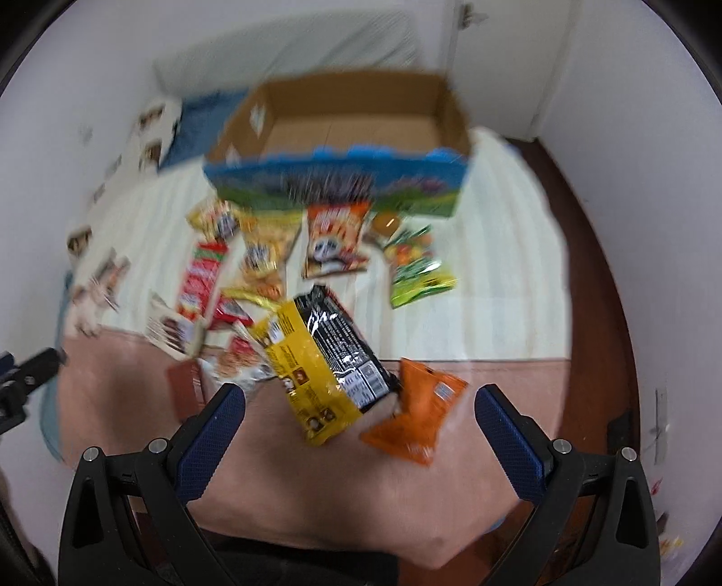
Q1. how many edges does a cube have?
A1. A cube has 12 edges.

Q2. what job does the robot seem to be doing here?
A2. Probably packing snacks into a box

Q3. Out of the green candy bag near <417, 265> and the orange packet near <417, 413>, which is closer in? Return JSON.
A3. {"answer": "orange packet"}

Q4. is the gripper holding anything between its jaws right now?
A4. No, the jaws are empty

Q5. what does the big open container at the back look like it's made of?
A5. Cardboard

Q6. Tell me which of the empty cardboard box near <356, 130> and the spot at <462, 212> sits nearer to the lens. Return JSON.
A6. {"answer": "spot at <462, 212>"}

